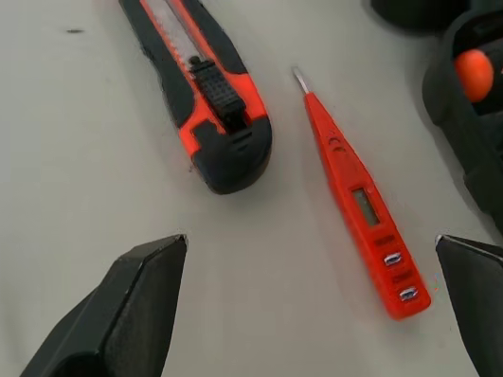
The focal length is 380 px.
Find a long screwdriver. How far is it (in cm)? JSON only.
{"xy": [393, 272], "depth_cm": 14.7}
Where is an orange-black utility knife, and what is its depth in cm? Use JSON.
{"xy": [214, 103], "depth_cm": 15.4}
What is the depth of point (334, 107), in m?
0.172
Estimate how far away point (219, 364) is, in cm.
14.0
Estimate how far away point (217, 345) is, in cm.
14.3
